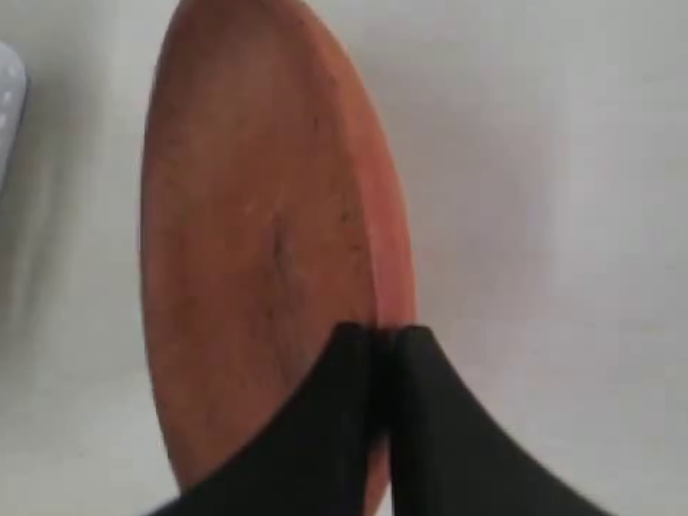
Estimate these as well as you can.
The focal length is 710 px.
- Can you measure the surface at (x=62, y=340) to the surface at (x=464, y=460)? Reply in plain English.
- 215 mm or so.
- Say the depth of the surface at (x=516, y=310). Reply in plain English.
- The depth is 224 mm.
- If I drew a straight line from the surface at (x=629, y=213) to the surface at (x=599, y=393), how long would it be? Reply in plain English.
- Just about 56 mm.
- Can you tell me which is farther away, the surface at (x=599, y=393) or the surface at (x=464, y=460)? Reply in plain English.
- The surface at (x=599, y=393) is the farther one.
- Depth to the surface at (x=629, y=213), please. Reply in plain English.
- 214 mm from the camera.
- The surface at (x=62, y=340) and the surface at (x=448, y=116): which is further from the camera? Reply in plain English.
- The surface at (x=62, y=340) is further.
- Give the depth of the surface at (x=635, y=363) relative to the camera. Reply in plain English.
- Around 217 mm.
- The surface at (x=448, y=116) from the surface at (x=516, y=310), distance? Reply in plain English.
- It comes to 65 mm.
